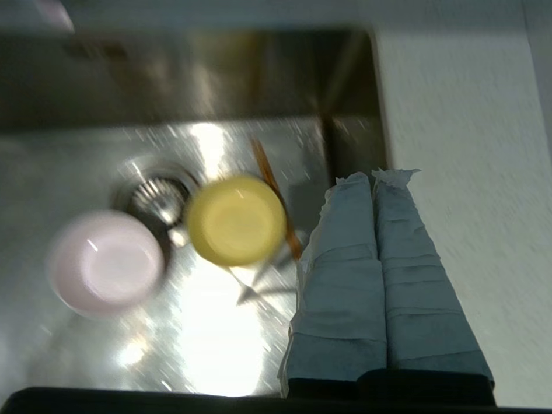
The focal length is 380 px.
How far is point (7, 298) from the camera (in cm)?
45.5
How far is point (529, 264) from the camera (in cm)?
35.0
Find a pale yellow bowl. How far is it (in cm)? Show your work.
Position in the image: (236, 222)
Endpoints: (189, 234), (283, 209)
Span in pixels = √((283 − 189)² + (234 − 209)²) = 97 px
Physical span ≈ 12.5 cm
Distance = focal length × physical span ÷ span in pixels = 380 × 12.5 ÷ 97 = 49.0 cm
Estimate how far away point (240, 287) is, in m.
0.499
